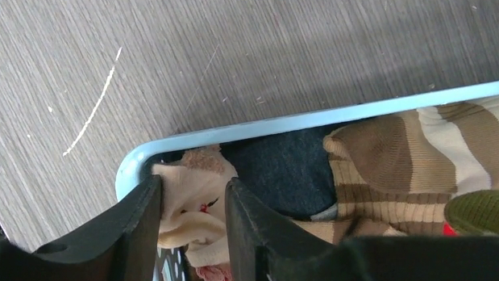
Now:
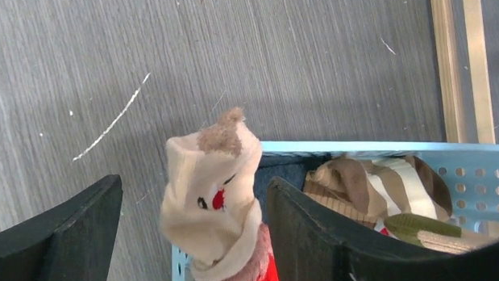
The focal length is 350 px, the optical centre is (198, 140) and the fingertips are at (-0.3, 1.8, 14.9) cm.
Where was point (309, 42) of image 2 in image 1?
out of view
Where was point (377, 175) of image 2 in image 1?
[454, 123]
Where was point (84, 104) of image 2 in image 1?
[60, 98]
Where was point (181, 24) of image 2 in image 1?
out of view
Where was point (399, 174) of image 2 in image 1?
[498, 116]
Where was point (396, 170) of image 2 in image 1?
[493, 111]
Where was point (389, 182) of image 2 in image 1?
[476, 133]
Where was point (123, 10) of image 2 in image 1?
out of view
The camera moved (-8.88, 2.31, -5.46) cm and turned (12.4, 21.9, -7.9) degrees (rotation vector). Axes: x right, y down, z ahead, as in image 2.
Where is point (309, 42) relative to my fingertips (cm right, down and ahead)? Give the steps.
In image 1: out of view, so can't triangulate
Depth ≈ 30.5 cm
Right of the camera = (x - centre x) * depth / focal length = (309 - 198) * 30.5 / 350 = 9.7 cm
Down from the camera = (y - centre y) * depth / focal length = (42 - 140) * 30.5 / 350 = -8.5 cm
Offset = (right, down, depth) - fingertips = (9.7, -8.5, 30.5) - (-0.3, 1.8, 14.9) = (10.0, -10.3, 15.6) cm
Between the fingers? no
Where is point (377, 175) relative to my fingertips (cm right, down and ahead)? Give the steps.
In image 1: (454, 123)
Lens distortion: small
Without the rotation = (454, 123) rotated by (-12.4, -21.9, 7.9) degrees = (285, 218)
Parallax in x = 285 - 377 = -92 px
Pixels from centre = 285 - 198 = 87 px
Depth = (focal length * move right - pixels from centre * move ahead) / parallax = (350 * (-8.88) - 87 * (-5.46)) / (-92) = (-3108 - (-475.02)) / (-92) = -2632.98 / (-92) = 28.6 cm
Right of the camera ≈ 14.8 cm
Down from the camera ≈ 2.9 cm
Offset = (right, down, depth) - fingertips = (14.8, 2.9, 28.6) - (-0.3, 1.8, 14.9) = (15.1, 1.1, 13.7) cm
Between the fingers? no
